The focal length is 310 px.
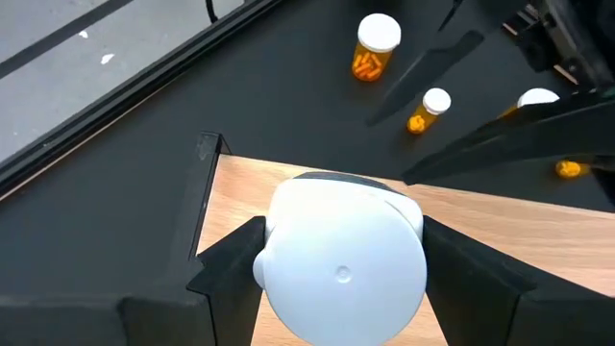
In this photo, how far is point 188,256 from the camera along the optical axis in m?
0.152

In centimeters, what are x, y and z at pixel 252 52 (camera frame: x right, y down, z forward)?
(-7.3, -15.5, 39.0)

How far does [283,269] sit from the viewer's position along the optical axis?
0.075 meters

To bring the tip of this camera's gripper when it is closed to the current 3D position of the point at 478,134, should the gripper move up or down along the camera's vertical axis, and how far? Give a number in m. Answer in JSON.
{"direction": "up", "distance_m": 0.038}

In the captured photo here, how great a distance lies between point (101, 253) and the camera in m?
0.320

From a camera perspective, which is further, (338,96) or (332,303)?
(338,96)

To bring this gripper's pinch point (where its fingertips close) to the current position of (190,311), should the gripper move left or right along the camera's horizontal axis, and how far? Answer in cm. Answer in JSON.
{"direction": "left", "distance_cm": 3.0}

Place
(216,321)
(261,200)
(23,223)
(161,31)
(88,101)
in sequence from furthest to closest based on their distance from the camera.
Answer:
1. (161,31)
2. (88,101)
3. (23,223)
4. (261,200)
5. (216,321)

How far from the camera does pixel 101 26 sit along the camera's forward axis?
1.334 metres

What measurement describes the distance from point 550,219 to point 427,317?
0.103 meters

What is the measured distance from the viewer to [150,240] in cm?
32.5

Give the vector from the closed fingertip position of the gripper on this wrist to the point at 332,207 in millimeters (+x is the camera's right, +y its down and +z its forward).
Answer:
(-5, -12, -34)

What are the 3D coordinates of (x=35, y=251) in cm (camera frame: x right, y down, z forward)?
(-28.3, 7.8, 31.7)

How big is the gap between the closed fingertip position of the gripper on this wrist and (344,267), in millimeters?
36

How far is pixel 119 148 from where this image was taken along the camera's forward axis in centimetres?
35.1

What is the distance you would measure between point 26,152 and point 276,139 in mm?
264

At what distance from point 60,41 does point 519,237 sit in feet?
5.714

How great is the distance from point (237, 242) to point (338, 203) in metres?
0.029

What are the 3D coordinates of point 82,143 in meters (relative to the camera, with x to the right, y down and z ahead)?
(-0.259, -0.037, 0.350)

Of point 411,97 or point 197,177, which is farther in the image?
point 197,177

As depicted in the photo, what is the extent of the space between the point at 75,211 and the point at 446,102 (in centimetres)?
40.5

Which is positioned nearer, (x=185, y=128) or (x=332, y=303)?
(x=332, y=303)

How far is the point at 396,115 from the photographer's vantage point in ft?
1.224

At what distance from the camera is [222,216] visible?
18.8cm

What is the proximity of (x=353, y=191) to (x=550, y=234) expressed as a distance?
7.22 inches

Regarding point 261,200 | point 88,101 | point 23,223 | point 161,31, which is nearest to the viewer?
point 261,200

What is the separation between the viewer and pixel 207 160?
165mm
